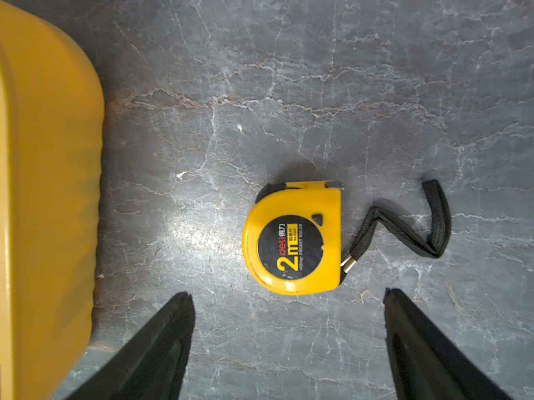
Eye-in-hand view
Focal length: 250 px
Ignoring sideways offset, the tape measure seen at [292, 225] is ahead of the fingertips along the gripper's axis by 4.4 cm.
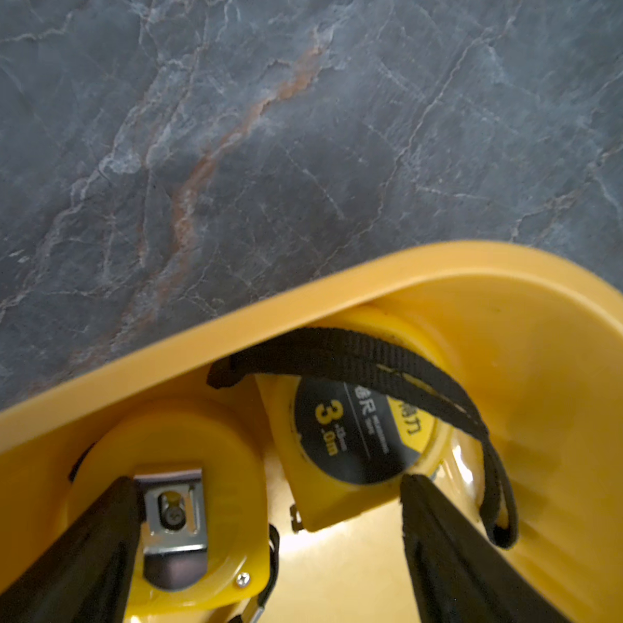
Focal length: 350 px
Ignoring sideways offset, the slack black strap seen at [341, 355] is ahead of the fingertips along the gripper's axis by 1.0 cm.
